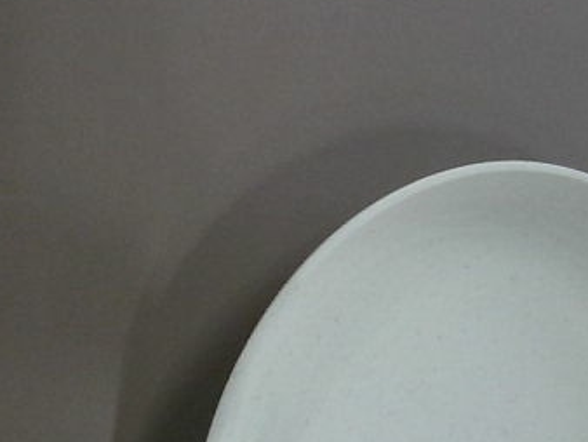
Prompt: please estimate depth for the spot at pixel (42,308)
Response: about 7.8 inches

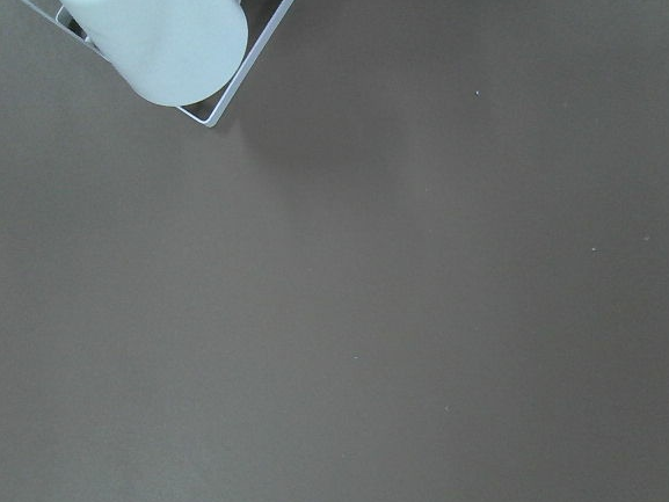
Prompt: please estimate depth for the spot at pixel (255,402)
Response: about 15.4 inches

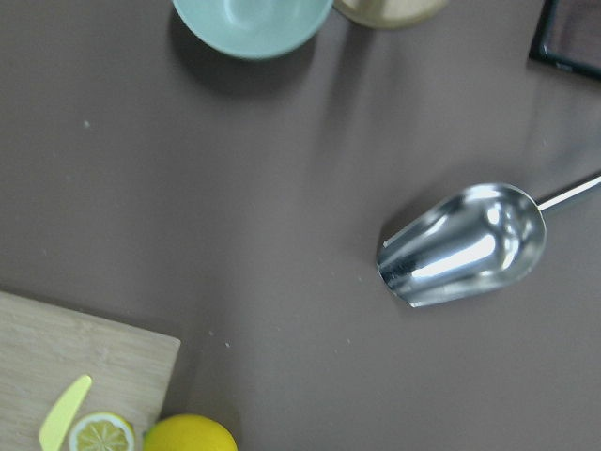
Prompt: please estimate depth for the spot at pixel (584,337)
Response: about 17.2 inches

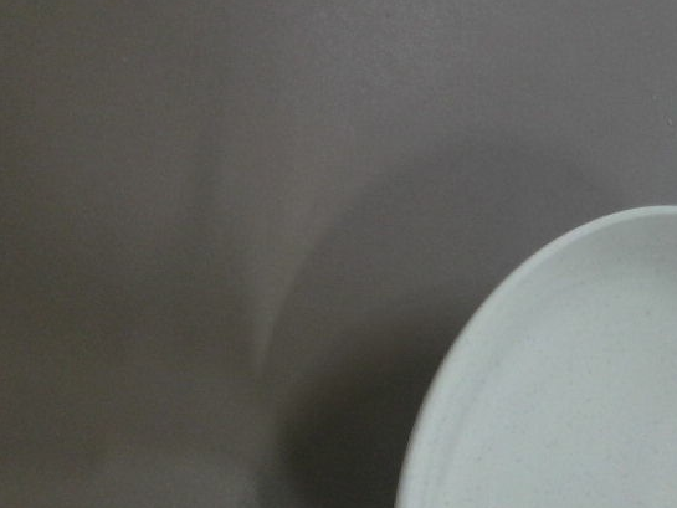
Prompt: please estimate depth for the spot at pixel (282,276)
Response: about 7.5 inches

